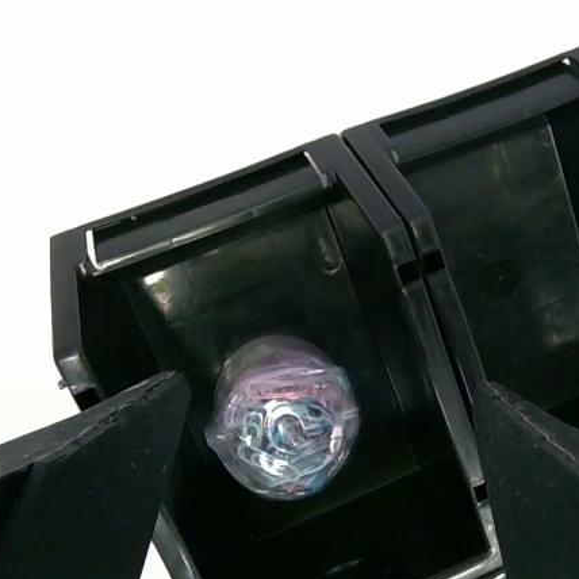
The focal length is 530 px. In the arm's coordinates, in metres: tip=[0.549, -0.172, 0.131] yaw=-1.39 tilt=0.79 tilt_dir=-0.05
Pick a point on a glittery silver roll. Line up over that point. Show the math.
Glittery silver roll: pixel (284, 415)
Spot straight below the gripper: (297, 354)
Offset right in the picture: about -0.005 m
Offset up in the picture: about -0.024 m
Picture right, in the arm's axes = (cos(yaw), sin(yaw)) = (cos(-1.39), sin(-1.39)) = (0.180, -0.984)
Picture up, in the arm's axes = (-sin(yaw), cos(yaw)) = (0.984, 0.180)
Move = offset right * picture right + offset up * picture up = -0.005 * (0.180, -0.984) + (-0.024) * (0.984, 0.180) = (-0.025, 0.001) m
Target = tip + move = (0.549, -0.172) + (-0.025, 0.001) = (0.524, -0.171) m
Length of the move = sqrt((-0.025)^2 + 0.001^2) = 0.025 m
Lined up before the move (within 0.02 m)? 0.025 >= 0.02, so no
